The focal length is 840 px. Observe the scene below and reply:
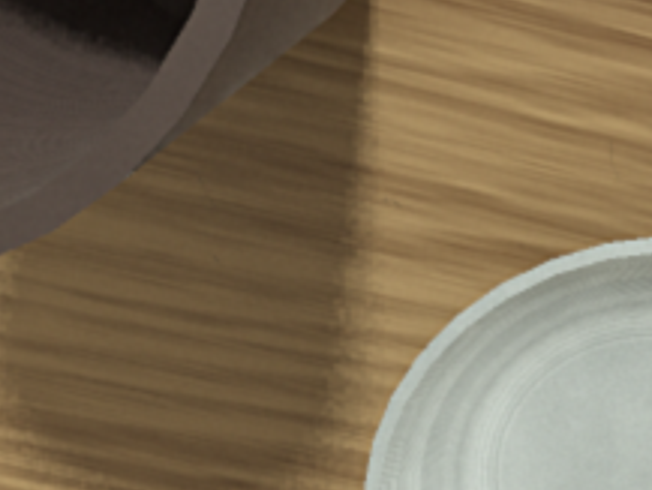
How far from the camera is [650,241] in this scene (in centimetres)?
14.7

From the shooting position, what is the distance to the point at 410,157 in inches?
6.91

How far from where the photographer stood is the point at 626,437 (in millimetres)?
179

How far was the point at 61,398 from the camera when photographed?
0.210 metres

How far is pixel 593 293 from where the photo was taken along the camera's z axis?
0.163 meters

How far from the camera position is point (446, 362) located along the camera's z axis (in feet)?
0.546

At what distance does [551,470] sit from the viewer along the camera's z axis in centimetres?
18.5

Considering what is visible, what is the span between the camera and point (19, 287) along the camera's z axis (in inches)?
8.00

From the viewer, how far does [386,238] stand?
18.2 cm
